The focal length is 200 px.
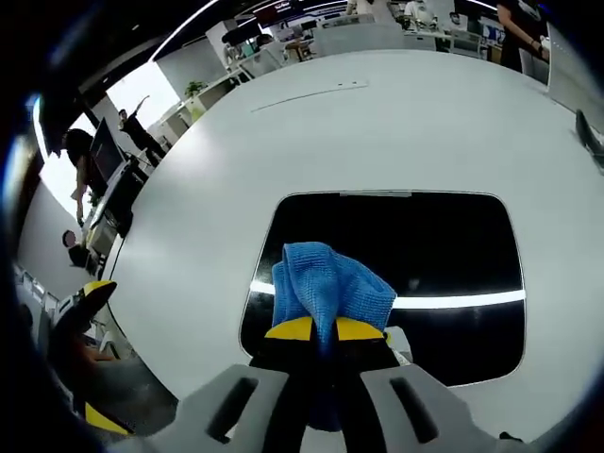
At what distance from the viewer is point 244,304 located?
164 millimetres

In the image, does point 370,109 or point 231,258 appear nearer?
point 231,258

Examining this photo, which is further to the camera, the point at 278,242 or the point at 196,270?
the point at 196,270

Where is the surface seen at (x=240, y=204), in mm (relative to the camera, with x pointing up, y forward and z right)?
(32, 240, -91)

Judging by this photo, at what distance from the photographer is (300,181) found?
224 millimetres

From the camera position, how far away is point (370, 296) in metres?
0.105

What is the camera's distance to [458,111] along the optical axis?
218 millimetres

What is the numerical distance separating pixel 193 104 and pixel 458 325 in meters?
4.390

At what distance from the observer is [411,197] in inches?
6.36

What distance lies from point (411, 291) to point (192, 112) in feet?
14.690

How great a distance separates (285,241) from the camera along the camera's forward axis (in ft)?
0.595

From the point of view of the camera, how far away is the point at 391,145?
0.697 ft

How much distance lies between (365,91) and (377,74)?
0.492 feet

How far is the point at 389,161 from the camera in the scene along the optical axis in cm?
19.9

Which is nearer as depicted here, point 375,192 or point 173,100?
point 375,192

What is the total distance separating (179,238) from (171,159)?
17.91 inches

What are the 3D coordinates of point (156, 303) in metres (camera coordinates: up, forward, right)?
(-0.105, 0.202, -0.221)

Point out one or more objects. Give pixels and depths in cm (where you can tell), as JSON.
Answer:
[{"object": "mirror", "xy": [444, 245]}, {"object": "blue cleaning cloth", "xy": [330, 287], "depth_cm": 10.6}]
